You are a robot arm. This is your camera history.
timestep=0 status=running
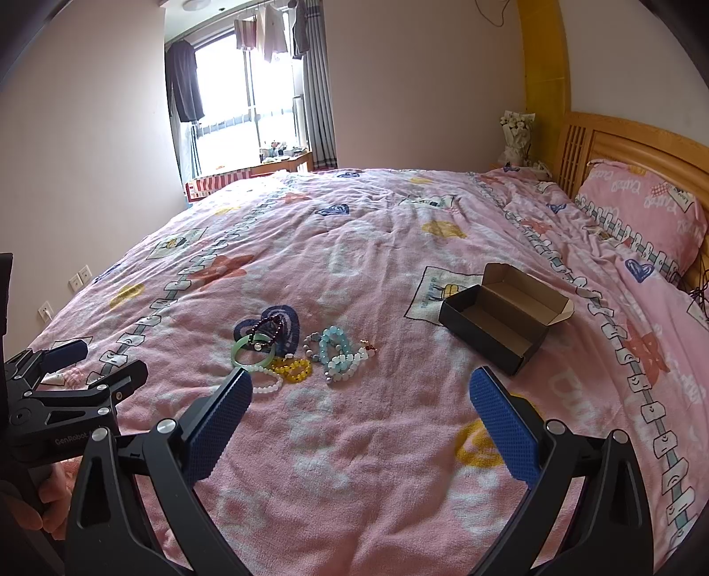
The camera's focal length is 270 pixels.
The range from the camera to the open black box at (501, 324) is 16.2 inches.
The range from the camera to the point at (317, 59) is 69.7 inches.
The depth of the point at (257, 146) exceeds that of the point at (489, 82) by 45.4 inches.
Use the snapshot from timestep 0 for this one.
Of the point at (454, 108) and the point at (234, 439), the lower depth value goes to the point at (234, 439).
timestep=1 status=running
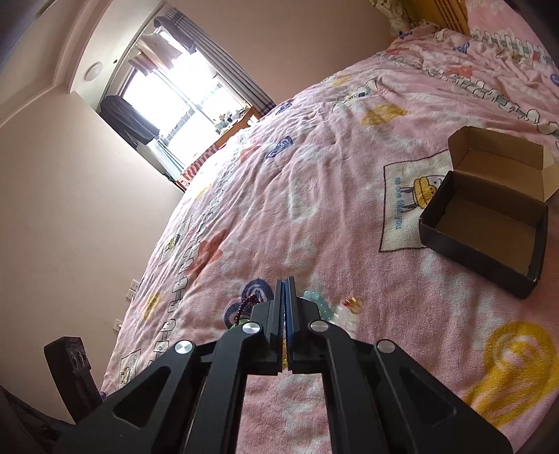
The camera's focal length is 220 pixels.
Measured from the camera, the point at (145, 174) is 72.4 inches away.
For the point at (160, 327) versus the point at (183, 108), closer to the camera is the point at (160, 327).
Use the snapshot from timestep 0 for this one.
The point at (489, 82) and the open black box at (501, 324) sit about 79.6 inches from each other.
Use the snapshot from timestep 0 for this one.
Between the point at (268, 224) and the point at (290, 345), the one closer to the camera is the point at (290, 345).
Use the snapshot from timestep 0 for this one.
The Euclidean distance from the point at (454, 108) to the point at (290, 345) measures 78.2 inches.
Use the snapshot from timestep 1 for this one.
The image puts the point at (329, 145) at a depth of 20.0 inches.
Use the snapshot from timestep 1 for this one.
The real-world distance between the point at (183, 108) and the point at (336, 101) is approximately 100.3 inches.
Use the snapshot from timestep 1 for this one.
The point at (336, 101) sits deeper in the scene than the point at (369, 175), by 13.7 inches.
